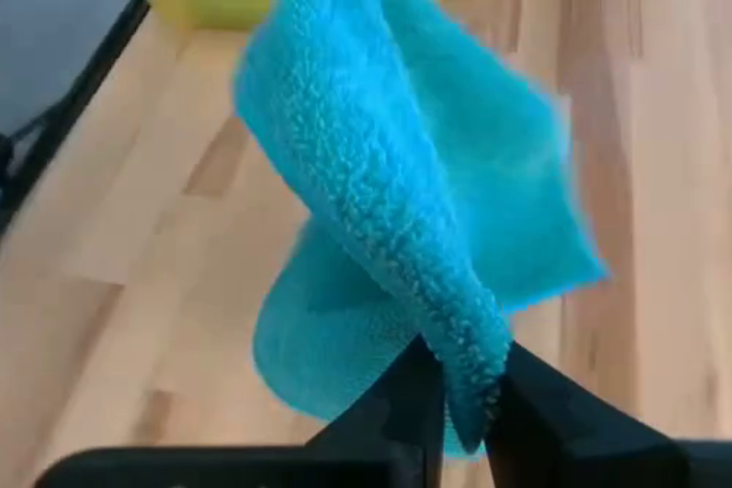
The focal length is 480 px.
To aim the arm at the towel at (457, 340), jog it 0.3 cm left and 1.2 cm up.
